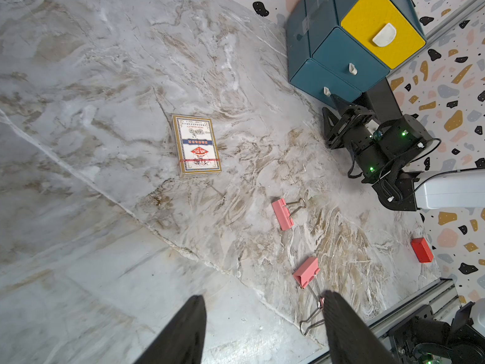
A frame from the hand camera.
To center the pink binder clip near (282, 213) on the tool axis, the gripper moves 1.2 in right and 4.5 in down.
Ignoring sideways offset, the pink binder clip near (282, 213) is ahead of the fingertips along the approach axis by 9.4 in.
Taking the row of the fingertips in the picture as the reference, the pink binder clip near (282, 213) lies above it.
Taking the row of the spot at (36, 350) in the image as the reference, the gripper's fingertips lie above it.
